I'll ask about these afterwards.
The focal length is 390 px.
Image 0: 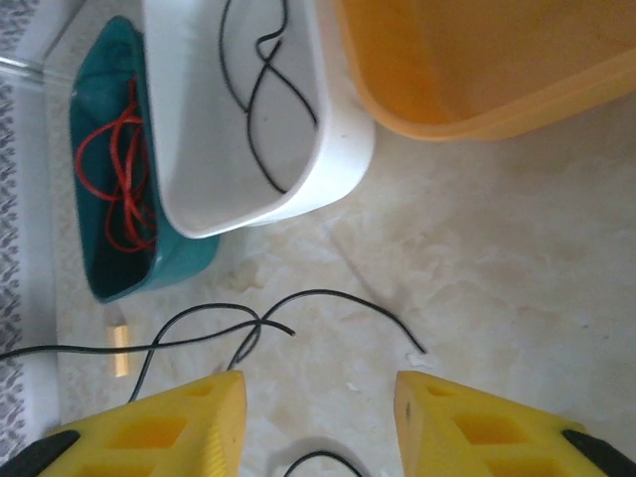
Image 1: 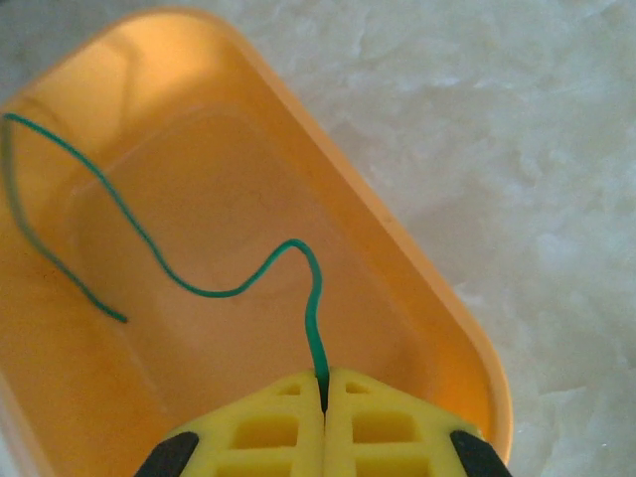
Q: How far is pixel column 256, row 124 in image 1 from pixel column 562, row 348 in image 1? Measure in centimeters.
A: 19.7 cm
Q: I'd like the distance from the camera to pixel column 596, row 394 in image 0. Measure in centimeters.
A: 17.0 cm
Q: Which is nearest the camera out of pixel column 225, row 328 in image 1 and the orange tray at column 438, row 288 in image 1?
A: The orange tray at column 438, row 288 in image 1
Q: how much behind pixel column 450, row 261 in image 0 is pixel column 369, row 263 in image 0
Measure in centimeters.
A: 3.4 cm
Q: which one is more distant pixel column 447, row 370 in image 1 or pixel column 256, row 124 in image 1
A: Pixel column 256, row 124 in image 1
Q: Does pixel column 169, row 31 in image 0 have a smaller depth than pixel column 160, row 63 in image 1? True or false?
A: False
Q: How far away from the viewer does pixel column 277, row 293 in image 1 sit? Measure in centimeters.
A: 20.8 cm
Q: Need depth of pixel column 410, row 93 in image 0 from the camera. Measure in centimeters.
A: 19.3 cm
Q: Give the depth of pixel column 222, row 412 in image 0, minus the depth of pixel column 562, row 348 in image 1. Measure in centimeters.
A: -11.9 cm
